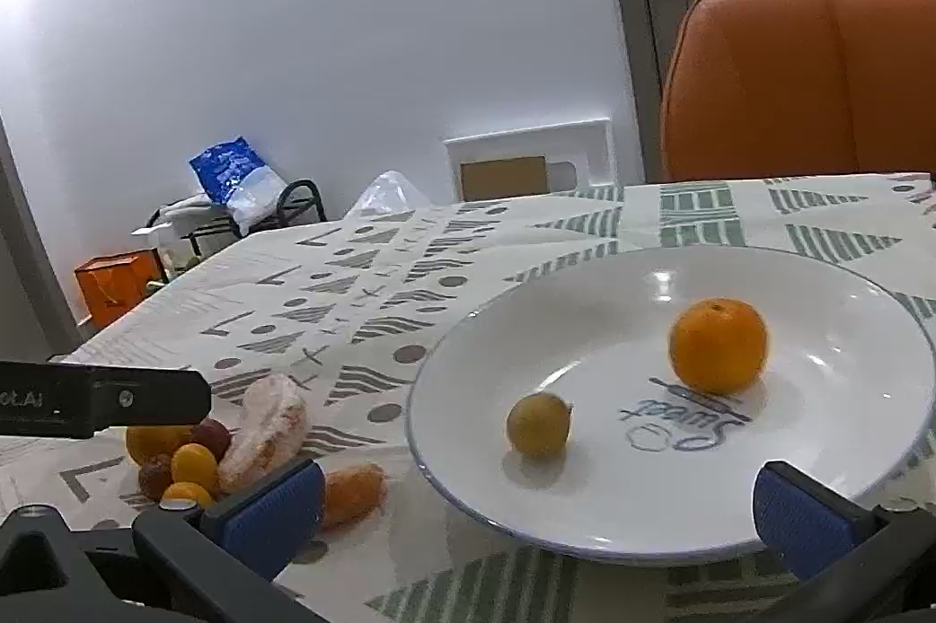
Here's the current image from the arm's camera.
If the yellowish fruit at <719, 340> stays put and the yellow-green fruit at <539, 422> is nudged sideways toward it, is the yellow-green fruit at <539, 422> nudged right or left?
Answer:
right
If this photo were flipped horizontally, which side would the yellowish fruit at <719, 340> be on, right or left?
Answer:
left
